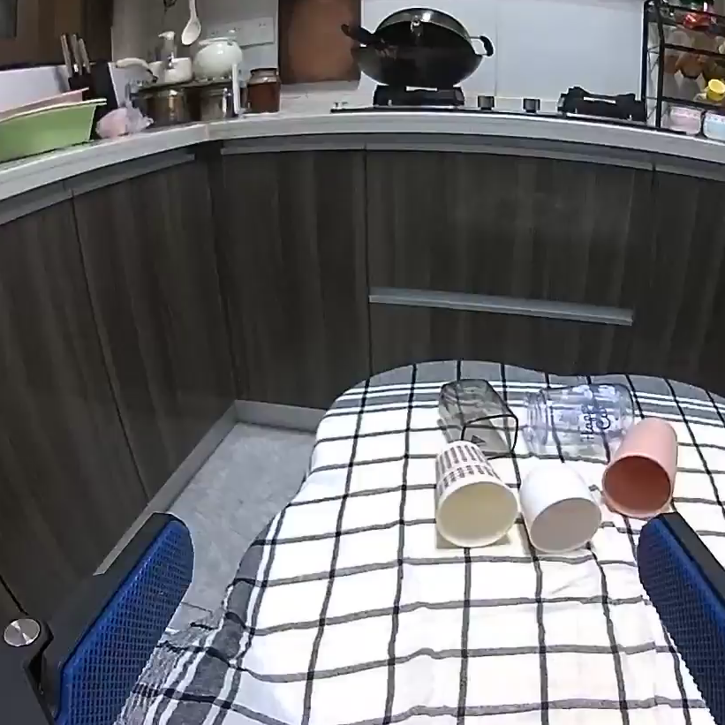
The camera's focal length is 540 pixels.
<question>The wok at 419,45 stays where it is. Does the white cup at 561,511 need to be moved left or right to reach it?</question>
<answer>left</answer>
<question>Estimate the width of the white cup at 561,511: is it above 3 centimeters? Reply YES or NO.</question>
<answer>YES</answer>
<question>To get the wok over to the pink cup at 639,479, would it have to go right or left in the image?</question>
<answer>right</answer>
<question>Judging by the photo, is the spice rack at 683,37 more to the left or more to the right than the wok?</question>
<answer>right</answer>
<question>Compared with the wok, is the pink cup at 639,479 closer to the camera or farther from it?</question>
<answer>closer</answer>
<question>Looking at the picture, is the spice rack at 683,37 down or up from the pink cup at 639,479? Just say which.</question>
<answer>up</answer>
<question>Starting from the white cup at 561,511, which way in the image do you go to reach the wok: up or down?</question>
<answer>up</answer>
<question>i need to know: does the spice rack at 683,37 go farther from the camera or closer to the camera when it's moved to the pink cup at 639,479?</question>
<answer>closer</answer>
